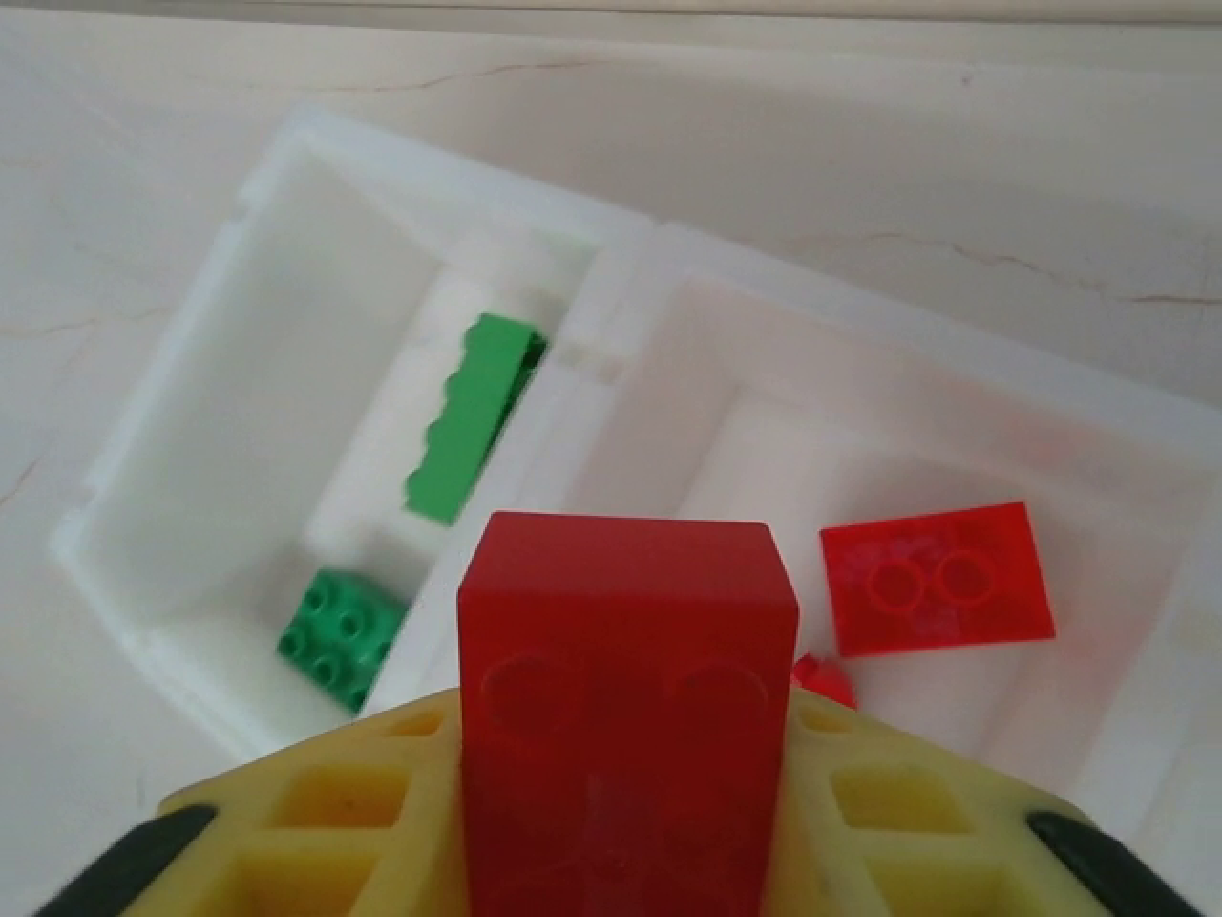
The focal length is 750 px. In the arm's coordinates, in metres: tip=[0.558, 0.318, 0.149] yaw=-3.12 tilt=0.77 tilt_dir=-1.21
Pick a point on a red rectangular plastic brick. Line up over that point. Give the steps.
Red rectangular plastic brick: pixel (625, 644)
Going straight down, the gripper lands at: (618, 727)
Gap right in the picture ~ 0.008 m
Gap up in the picture ~ 0.010 m
Picture right, in the arm's axes = (cos(yaw), sin(yaw)) = (cos(-3.12), sin(-3.12)) = (-1.000, -0.022)
Picture up, in the arm's axes = (-sin(yaw), cos(yaw)) = (0.022, -1.000)
Move = gap right * picture right + gap up * picture up = 0.008 * (-1.000, -0.022) + 0.010 * (0.022, -1.000) = (-0.008, -0.010) m
Target = tip + move = (0.558, 0.318) + (-0.008, -0.010) = (0.550, 0.308) m
Length of the move = sqrt((-0.008)**2 + (-0.010)**2) = 0.013 m
Lined up already (within 0.02 m)? 0.013 < 0.02, so yes
